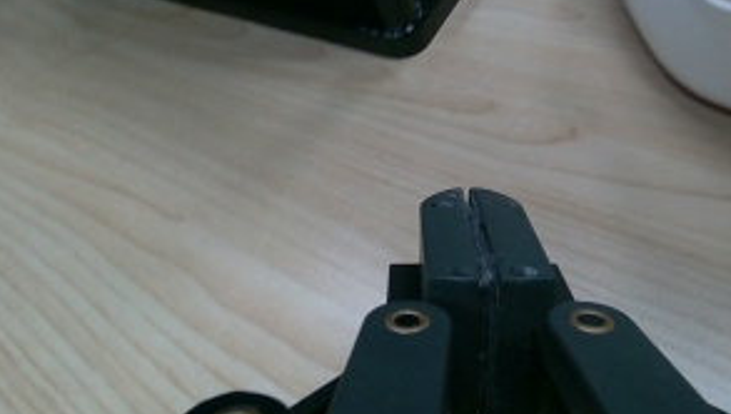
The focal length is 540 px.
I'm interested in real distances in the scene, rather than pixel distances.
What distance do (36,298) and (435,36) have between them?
18.9 cm

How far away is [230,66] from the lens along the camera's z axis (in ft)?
0.852

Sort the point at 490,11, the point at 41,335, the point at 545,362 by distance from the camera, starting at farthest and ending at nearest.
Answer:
the point at 490,11, the point at 41,335, the point at 545,362

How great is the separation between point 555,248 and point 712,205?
5.1 cm

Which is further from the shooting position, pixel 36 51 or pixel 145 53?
pixel 36 51

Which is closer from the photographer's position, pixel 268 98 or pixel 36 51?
pixel 268 98

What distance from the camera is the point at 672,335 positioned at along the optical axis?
0.477 ft

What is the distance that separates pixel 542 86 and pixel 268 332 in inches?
5.31

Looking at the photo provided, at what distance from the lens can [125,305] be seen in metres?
0.205

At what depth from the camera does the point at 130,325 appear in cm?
19.9

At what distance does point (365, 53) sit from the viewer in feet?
0.786

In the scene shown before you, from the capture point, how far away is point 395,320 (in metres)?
0.075

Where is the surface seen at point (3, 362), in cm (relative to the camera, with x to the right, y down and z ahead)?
(-12.7, 5.5, 20.6)

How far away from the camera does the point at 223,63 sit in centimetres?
26.2

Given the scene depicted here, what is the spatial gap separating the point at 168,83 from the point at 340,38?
3.38 inches

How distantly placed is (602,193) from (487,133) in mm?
48

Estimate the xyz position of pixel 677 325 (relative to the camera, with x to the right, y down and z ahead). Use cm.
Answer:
(8.9, 3.4, 14.6)

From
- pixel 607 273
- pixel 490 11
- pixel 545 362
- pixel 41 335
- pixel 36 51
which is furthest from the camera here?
pixel 36 51

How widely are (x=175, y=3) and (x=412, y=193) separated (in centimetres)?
18.7

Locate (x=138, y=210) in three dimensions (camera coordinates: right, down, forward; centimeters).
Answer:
(-9.0, 0.2, 22.7)

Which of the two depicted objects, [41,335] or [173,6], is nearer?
[41,335]

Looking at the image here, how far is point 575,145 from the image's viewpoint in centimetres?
18.6

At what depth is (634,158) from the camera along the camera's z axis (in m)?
0.177
